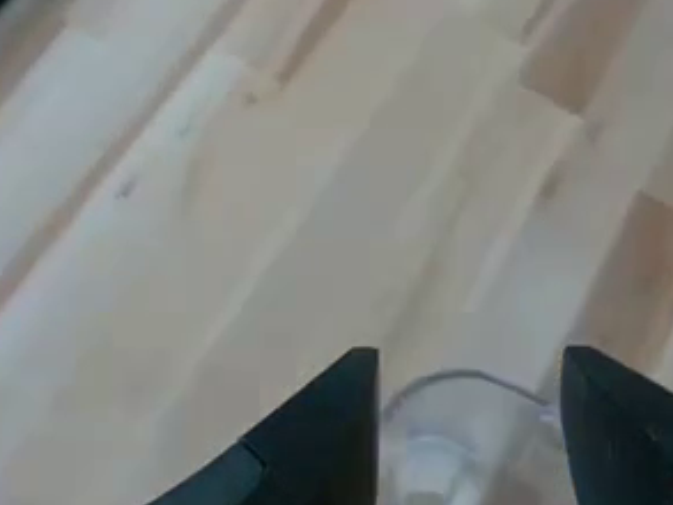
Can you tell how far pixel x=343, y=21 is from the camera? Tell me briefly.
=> 39.1 centimeters, roughly.
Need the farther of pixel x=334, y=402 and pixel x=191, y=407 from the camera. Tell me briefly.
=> Pixel x=191, y=407, I'd say.
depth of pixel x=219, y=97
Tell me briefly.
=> Depth: 37.7 centimeters.
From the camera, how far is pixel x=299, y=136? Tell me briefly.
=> About 37.2 centimeters from the camera.
